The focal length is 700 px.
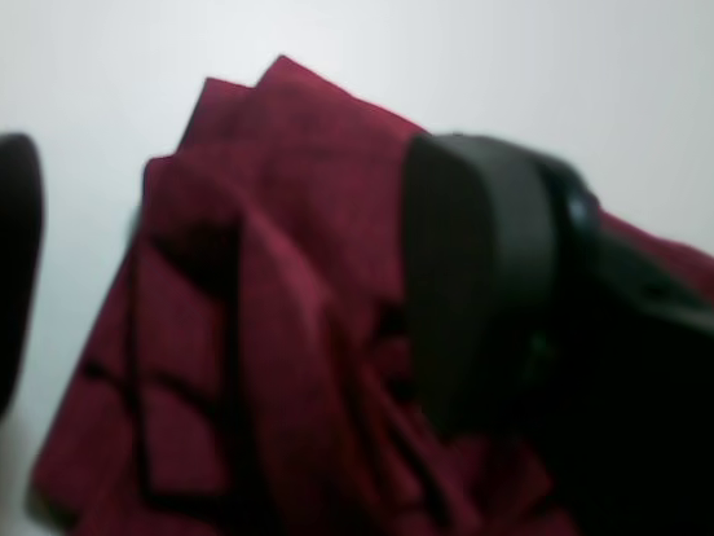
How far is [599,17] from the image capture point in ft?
0.72

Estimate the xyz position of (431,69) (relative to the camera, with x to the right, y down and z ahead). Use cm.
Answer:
(2.0, -5.6, 20.2)

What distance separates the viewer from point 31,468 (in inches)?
6.18

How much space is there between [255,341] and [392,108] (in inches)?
3.21

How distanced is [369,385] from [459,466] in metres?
0.03

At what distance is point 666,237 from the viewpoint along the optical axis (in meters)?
0.21

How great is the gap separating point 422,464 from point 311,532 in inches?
1.24

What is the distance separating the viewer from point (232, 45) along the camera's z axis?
0.626ft

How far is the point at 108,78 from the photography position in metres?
0.18

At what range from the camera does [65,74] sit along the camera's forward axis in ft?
0.58

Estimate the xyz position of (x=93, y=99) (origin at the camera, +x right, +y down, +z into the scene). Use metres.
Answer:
(-0.071, -0.045, 0.179)

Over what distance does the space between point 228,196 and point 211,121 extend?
0.100 ft

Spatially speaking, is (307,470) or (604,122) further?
(604,122)

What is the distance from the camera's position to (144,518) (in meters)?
0.16

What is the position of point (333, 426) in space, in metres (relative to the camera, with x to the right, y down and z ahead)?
(-0.006, 0.033, 0.149)

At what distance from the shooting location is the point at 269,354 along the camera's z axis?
0.15 meters

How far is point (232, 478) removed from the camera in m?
0.16

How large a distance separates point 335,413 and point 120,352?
0.06 m

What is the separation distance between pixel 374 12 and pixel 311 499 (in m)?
0.13
